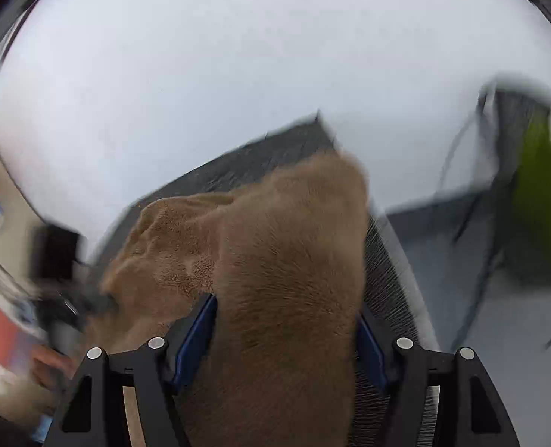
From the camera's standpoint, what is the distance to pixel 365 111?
523mm

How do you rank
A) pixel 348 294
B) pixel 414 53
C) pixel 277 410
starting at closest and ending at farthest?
pixel 277 410 < pixel 348 294 < pixel 414 53

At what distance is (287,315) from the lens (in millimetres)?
86

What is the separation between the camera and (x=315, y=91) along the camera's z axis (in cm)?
50.1

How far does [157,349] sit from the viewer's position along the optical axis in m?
0.064

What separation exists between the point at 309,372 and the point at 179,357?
0.048m

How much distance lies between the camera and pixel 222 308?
96mm

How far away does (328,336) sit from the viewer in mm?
83

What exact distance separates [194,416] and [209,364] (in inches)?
1.04

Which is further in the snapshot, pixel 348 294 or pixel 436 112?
pixel 436 112

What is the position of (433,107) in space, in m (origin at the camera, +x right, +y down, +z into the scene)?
(0.439, -0.329, 0.475)

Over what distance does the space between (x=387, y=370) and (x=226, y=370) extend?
0.062 metres

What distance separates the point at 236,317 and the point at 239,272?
21mm

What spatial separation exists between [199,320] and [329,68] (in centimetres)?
57.8

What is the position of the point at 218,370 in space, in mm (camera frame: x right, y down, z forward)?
(-24, 61, 80)

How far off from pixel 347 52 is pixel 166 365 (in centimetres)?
61.8

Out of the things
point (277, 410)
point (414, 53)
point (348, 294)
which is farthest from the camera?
point (414, 53)

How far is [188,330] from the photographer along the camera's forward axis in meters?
0.077

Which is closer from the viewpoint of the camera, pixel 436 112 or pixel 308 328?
pixel 308 328

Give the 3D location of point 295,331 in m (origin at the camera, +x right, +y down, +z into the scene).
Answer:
(0.008, 0.042, 0.083)

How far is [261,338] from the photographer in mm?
84

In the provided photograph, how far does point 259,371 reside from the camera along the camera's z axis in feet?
0.250

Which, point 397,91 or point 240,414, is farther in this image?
point 397,91
